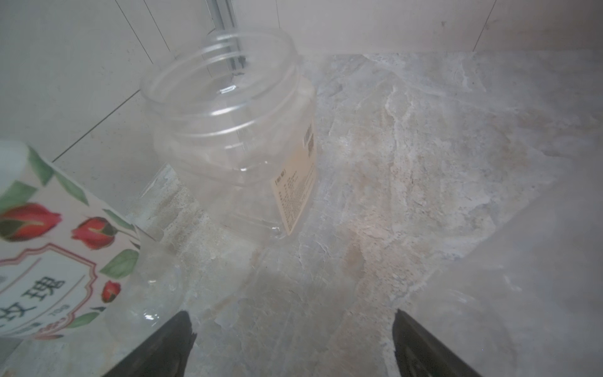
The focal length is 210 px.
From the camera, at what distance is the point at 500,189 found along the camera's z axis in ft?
0.542

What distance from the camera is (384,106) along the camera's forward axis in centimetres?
24.5

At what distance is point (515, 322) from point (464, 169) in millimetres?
111

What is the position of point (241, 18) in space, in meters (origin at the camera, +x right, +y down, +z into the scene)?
(-0.091, -0.297, 0.372)

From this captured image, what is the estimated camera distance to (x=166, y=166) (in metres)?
0.246

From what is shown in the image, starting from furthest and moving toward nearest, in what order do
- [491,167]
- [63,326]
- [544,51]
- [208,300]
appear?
[544,51] > [491,167] > [208,300] > [63,326]

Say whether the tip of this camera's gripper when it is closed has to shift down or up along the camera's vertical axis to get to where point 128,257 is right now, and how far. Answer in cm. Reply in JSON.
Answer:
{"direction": "up", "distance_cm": 1.9}

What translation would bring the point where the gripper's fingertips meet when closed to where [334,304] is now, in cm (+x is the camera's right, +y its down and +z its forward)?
(2.7, 1.4, 4.1)

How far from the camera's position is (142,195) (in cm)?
22.1

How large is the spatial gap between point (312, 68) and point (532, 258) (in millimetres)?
325

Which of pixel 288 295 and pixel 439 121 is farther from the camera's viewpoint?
pixel 439 121

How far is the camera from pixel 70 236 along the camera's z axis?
90 millimetres

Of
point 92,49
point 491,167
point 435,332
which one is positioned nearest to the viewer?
point 435,332

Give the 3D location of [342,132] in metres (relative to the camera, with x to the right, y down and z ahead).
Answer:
(0.054, -0.066, 0.230)

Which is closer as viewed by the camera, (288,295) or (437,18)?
(288,295)

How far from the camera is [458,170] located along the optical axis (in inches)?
7.13

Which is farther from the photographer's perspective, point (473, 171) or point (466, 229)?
point (473, 171)

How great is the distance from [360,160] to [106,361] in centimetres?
23.8

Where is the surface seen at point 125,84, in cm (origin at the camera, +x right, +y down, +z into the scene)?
(-18.4, -11.7, 23.2)

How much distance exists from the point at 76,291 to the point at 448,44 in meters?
0.460

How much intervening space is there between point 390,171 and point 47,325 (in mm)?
233

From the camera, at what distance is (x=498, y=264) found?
0.135 metres

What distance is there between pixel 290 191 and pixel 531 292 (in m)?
0.154

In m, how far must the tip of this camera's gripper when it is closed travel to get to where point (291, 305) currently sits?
0.047

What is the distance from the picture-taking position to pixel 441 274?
0.450 ft

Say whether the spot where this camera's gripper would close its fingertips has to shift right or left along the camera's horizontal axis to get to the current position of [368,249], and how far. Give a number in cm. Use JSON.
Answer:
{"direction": "right", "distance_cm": 5.5}

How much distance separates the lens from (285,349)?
4.95 inches
